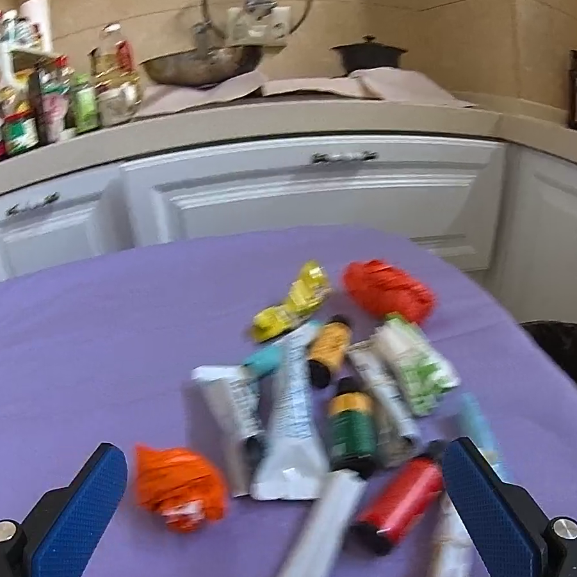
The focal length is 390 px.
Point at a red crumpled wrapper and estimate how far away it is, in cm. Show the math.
Position in the image: (389, 289)
Edge pixels: (375, 319), (398, 267)
Size in pixels = sqrt((398 - 375)^2 + (319 - 267)^2) = 57 px
Actual size ≈ 4.6 cm
Depth = focal length * actual size / size in pixels = 390 * 4.6 / 57 = 31.5 cm
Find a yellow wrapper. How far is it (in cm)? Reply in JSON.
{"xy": [292, 300], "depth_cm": 32.6}
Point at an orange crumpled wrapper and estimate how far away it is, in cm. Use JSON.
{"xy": [180, 486], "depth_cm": 16.6}
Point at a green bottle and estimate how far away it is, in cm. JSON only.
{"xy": [350, 428], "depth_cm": 20.7}
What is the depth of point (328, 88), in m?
0.67
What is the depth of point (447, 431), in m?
0.22
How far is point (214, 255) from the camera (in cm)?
45.5
